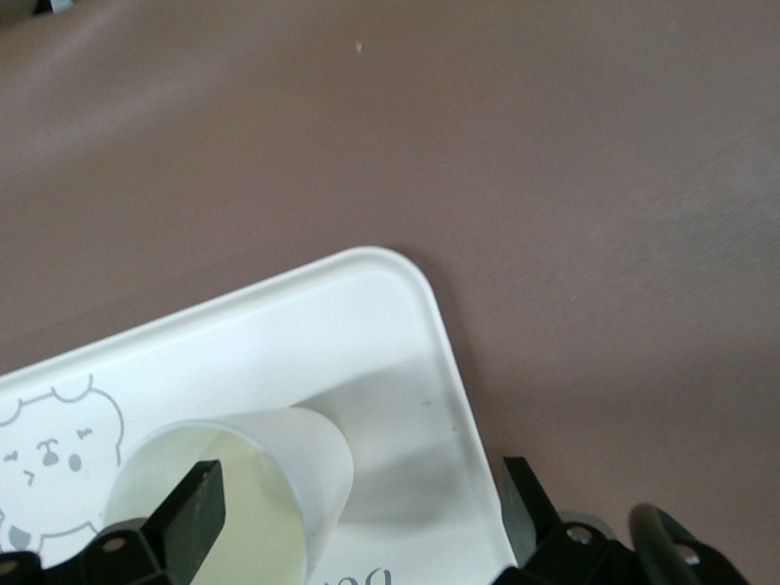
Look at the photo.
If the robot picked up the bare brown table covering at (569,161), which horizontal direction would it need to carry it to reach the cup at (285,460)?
left
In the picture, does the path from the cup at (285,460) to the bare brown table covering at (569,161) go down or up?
up
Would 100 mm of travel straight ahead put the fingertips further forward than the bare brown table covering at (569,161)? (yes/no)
Yes.
